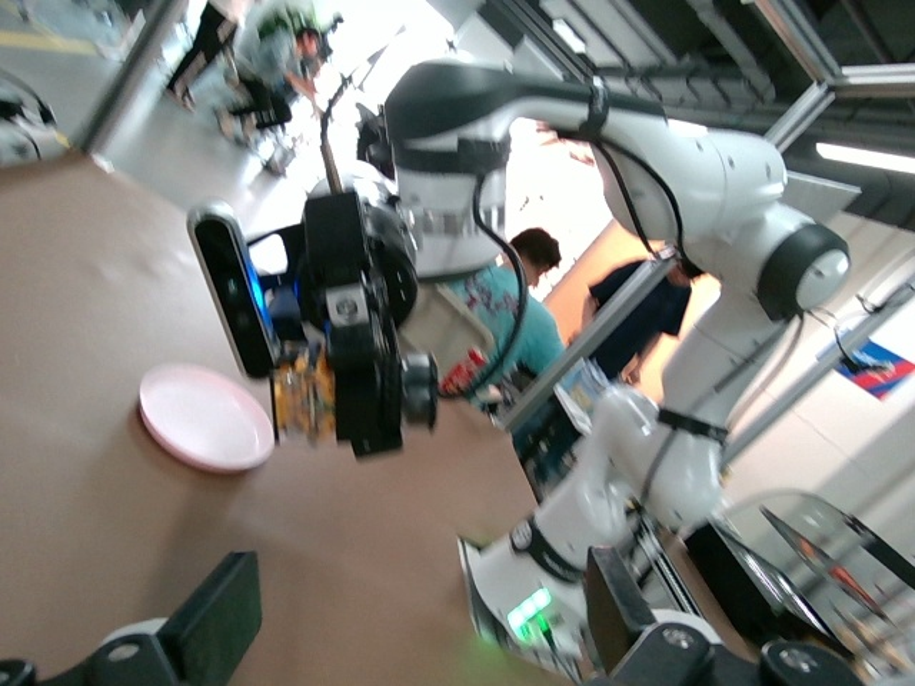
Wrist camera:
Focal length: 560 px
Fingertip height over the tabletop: 399 mm
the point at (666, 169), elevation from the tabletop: 615 mm
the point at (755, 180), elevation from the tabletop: 675 mm
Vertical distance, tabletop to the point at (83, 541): 0 mm
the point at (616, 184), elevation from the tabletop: 577 mm
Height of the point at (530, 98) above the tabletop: 572 mm
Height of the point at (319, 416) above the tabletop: 309 mm
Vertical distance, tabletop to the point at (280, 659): 0 mm
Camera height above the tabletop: 492 mm
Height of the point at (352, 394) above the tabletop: 340 mm
